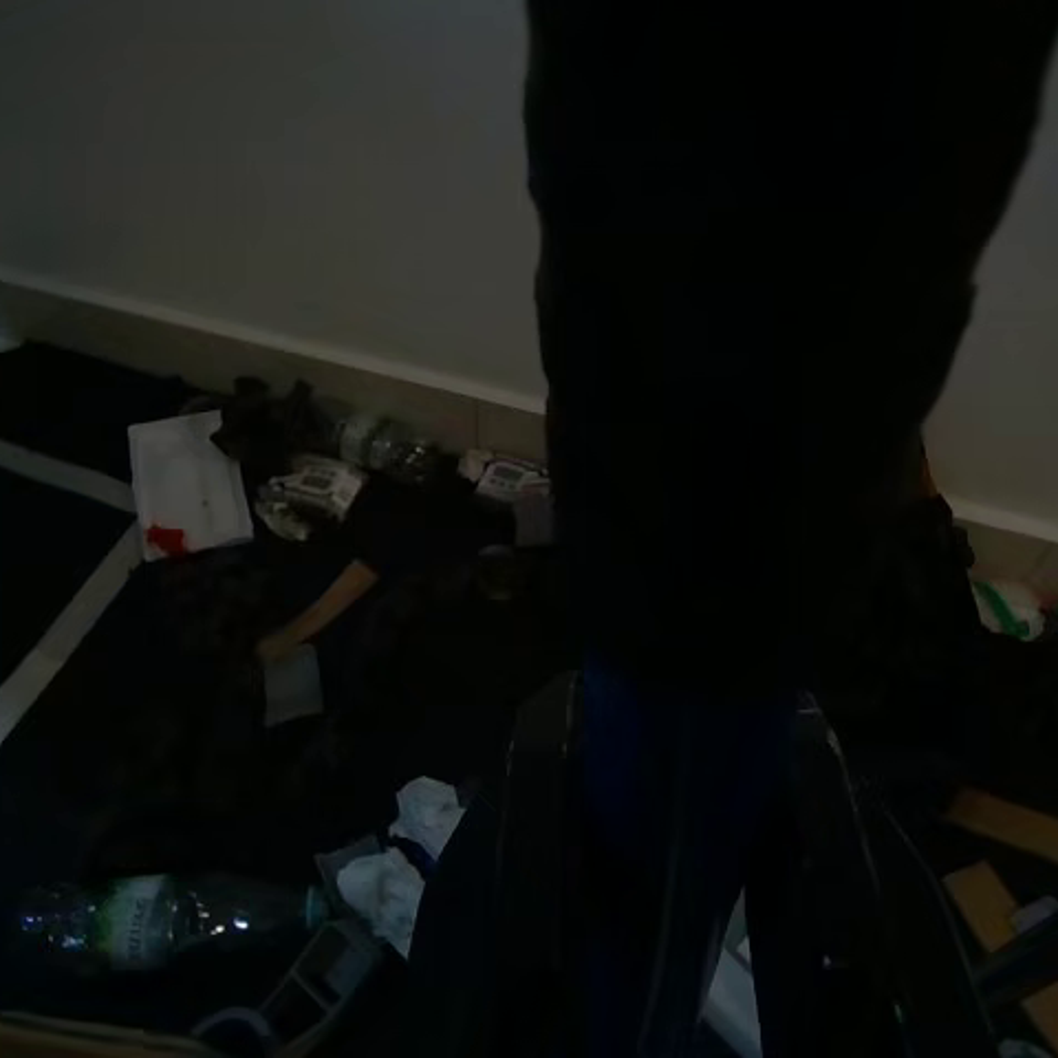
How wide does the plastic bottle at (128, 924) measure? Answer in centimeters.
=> A grasp on the plastic bottle at (128, 924) requires a jaw opening of about 5.2 cm.
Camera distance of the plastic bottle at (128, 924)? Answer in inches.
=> Relative to the camera, the plastic bottle at (128, 924) sits at a depth of 23.4 in.
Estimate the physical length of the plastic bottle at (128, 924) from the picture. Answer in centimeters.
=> The true length of the plastic bottle at (128, 924), not its pixel size, is 20.2 cm.
